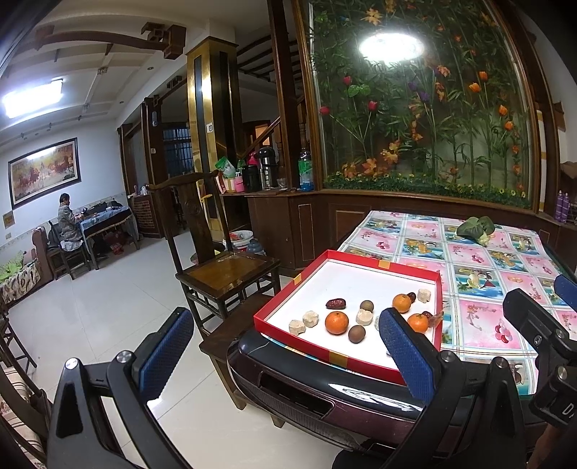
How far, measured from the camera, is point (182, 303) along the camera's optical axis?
1.69 meters

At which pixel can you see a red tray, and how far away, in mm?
[364,368], 223 mm

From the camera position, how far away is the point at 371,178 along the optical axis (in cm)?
148.9

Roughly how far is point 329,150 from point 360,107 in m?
0.43

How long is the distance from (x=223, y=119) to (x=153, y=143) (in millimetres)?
1833

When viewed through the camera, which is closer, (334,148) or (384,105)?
(384,105)

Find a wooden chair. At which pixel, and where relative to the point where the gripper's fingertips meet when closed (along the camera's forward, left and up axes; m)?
(224,267), offset (1.024, 0.331, -0.090)

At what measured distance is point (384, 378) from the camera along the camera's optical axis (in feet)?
0.70

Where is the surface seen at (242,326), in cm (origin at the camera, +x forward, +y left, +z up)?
(74.5, 15.5, -29.2)

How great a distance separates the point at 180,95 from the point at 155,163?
3.962ft

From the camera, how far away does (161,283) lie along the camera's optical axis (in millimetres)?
2031

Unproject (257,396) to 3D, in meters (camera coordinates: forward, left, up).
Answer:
(0.270, 0.042, -0.224)

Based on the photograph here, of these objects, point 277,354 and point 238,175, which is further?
point 238,175

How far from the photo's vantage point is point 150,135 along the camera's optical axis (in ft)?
9.25

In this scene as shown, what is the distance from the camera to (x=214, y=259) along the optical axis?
1.25 meters

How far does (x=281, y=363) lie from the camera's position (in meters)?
0.26

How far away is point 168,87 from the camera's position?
2.33m

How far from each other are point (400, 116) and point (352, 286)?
1420mm

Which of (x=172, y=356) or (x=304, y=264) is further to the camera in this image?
(x=304, y=264)
